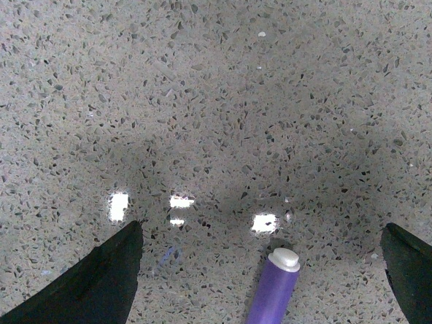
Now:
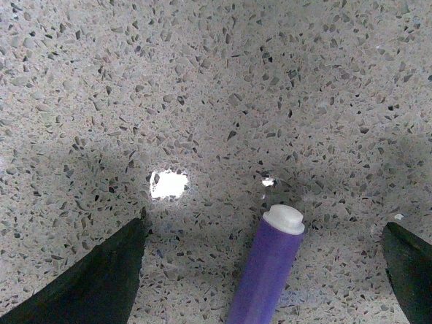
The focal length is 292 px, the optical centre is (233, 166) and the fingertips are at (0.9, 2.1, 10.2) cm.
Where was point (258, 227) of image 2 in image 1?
[264, 266]
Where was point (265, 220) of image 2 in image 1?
[269, 260]
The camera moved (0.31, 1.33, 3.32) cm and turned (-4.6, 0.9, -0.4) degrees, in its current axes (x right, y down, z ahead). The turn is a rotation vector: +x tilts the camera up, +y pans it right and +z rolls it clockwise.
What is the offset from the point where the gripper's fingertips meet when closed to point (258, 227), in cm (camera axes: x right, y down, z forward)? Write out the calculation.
Same point in image 1: (264, 266)
Lens distortion: small
Corrected for the turn = (264, 266) rotated by (4.6, -0.9, 0.4) degrees = (258, 241)
Disparity in y = 241 - 227 = 14 px
Pixels from centre = 241 - 166 = 75 px
Depth = (focal length × move down - pixels from centre × move ahead) / disparity = (292 × 1.33 - 75 × 3.32) / 14 = (388.36 - 249) / 14 = 139.36 / 14 = 10.0 cm
Right of the camera = (x - centre x) × depth / focal length = (258 - 233) × 10.0 / 292 = 0.9 cm
Down from the camera = (y - centre y) × depth / focal length = (227 - 166) × 10.0 / 292 = 2.1 cm
From the fingertips = (right, down, depth) - fingertips = (0.9, 2.1, 10.0) - (0.9, 2.1, 10.2) = (0.0, 0.0, -0.2) cm
Is that point where the fingertips would close? yes
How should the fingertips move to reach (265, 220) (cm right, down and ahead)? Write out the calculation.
Same point in image 1: (269, 260)
Lens distortion: small
Corrected for the turn = (269, 260) rotated by (4.6, -0.9, 0.4) degrees = (263, 235)
Disparity in y = 235 - 220 = 15 px
Pixels from centre = 235 - 166 = 69 px
Depth = (focal length × move down - pixels from centre × move ahead) / disparity = (292 × 1.33 - 69 × 3.32) / 15 = (388.36 - 229.08) / 15 = 159.28 / 15 = 10.6 cm
Right of the camera = (x - centre x) × depth / focal length = (265 - 233) × 10.6 / 292 = 1.2 cm
Down from the camera = (y - centre y) × depth / focal length = (220 - 166) × 10.6 / 292 = 2.0 cm
From the fingertips = (right, down, depth) - fingertips = (1.2, 2.0, 10.6) - (0.9, 2.1, 10.2) = (0.3, -0.1, 0.4) cm
Is that point where the fingertips would close? yes
